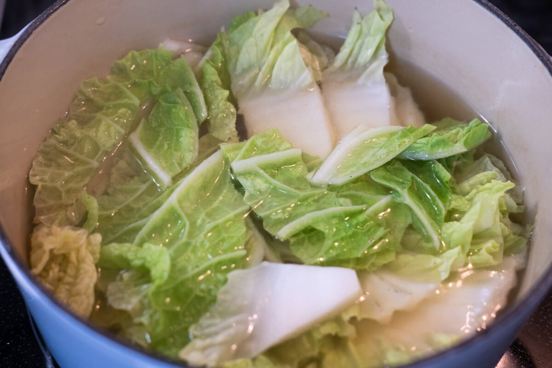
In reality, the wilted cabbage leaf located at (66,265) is 29 millimetres wide.
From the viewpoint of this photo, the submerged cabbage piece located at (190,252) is 334 millimetres away.
